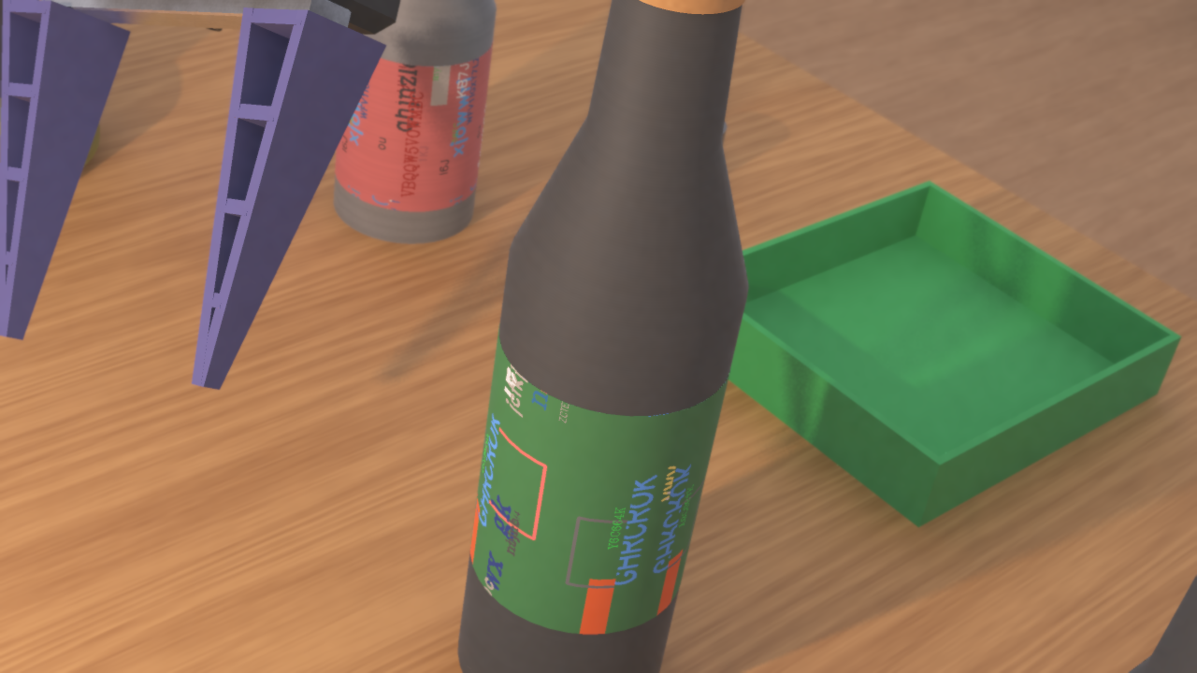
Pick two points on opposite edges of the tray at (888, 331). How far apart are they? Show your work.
Physical span ≈ 13.7 cm
Edges: (751, 246), (1068, 443)
Span in pixels = √((1068 − 751)² + (443 − 246)²) = 373 px
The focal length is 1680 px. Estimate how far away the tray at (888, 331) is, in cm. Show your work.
Depth = focal length × physical span ÷ span in pixels = 1680 × 13.7 ÷ 373 = 61.7 cm
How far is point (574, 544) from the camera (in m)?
0.43
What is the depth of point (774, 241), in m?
0.65
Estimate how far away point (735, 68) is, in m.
0.83
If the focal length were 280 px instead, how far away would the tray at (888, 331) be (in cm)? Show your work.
Depth = focal length × physical span ÷ span in pixels = 280 × 13.7 ÷ 373 = 10.3 cm
